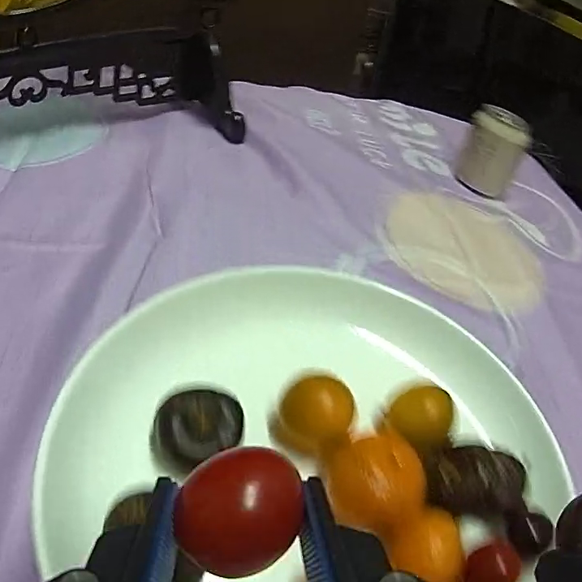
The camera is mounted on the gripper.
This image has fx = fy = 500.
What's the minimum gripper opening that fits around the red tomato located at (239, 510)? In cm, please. 2.9 cm
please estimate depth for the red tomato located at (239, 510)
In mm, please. 105 mm
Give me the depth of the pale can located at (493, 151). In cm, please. 42.6 cm
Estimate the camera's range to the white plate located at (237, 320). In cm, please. 26.5 cm
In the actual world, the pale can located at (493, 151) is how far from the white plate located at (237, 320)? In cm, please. 36.1 cm
